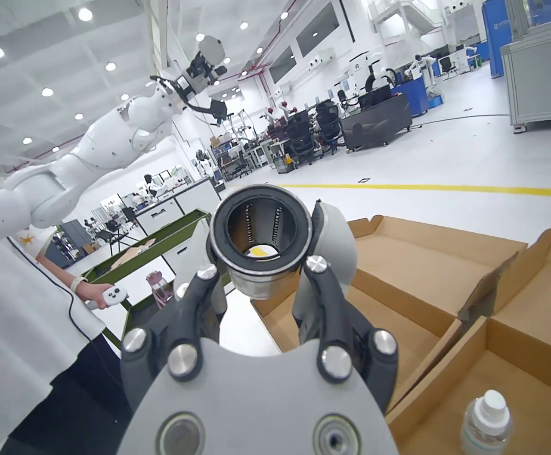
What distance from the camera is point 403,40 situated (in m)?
4.224

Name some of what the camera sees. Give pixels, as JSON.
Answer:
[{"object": "small clear bottle", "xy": [486, 422]}, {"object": "metal bearing", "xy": [253, 281]}]

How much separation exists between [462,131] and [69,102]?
25.041 feet

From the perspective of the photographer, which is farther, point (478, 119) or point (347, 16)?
point (347, 16)

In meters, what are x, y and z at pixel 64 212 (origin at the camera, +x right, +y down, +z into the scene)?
(-0.452, -0.022, 0.450)

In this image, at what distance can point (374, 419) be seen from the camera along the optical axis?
0.152ft

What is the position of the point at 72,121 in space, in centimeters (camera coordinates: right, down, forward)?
(-518.6, -270.6, 527.5)

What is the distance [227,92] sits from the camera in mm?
6516

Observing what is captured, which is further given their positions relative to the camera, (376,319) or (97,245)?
(97,245)

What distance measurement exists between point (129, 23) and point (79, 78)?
1.715 m

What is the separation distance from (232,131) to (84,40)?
12.477ft

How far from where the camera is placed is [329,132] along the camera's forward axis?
13.992 feet

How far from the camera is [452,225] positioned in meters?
1.179

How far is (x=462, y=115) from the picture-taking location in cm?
257.6

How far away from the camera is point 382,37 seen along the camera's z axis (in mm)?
4412

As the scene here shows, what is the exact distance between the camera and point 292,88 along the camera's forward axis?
6309 mm

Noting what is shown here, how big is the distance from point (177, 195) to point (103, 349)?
158.9 centimetres
